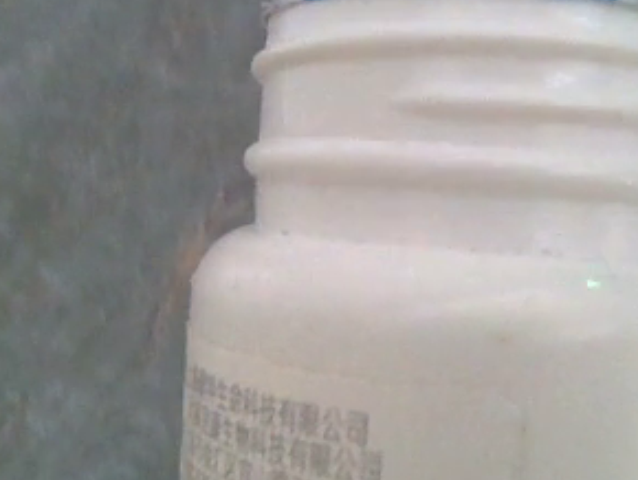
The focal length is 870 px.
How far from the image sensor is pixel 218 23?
13.08 inches

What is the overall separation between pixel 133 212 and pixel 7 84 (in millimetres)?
74

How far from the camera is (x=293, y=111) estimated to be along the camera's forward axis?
0.062m

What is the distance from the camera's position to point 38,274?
28.4 cm

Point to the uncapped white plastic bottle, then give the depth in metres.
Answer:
[480,346], 0.052 metres

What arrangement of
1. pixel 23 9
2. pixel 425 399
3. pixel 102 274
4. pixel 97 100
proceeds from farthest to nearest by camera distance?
pixel 23 9, pixel 97 100, pixel 102 274, pixel 425 399

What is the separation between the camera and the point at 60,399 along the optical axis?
10.33 inches

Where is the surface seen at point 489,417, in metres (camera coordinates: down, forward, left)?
(0.011, 0.052, -0.010)

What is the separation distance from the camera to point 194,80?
319 millimetres

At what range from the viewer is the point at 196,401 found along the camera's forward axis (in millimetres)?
66

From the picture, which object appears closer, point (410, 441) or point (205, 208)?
point (410, 441)

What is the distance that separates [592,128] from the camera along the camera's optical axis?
0.179 ft

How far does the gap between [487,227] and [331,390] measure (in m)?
0.014

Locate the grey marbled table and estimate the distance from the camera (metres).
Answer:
[9, 80], 0.323 metres

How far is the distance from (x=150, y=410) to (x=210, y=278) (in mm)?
203

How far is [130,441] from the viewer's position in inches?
10.04

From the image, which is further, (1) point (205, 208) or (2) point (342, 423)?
(1) point (205, 208)

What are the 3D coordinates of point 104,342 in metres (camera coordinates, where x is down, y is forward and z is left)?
(0.030, 0.270, 0.063)
